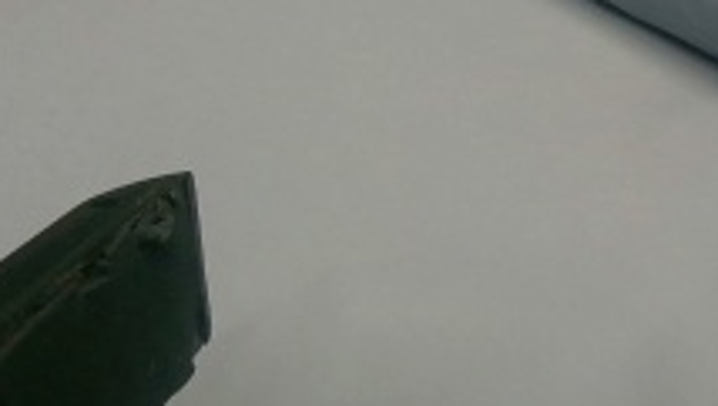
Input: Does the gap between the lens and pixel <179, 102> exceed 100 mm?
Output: Yes
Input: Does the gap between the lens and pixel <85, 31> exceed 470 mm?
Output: No
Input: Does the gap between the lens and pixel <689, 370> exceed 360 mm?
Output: No
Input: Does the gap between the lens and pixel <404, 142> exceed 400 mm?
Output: No
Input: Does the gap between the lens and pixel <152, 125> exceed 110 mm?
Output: Yes
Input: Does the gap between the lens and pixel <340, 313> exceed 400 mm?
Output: No
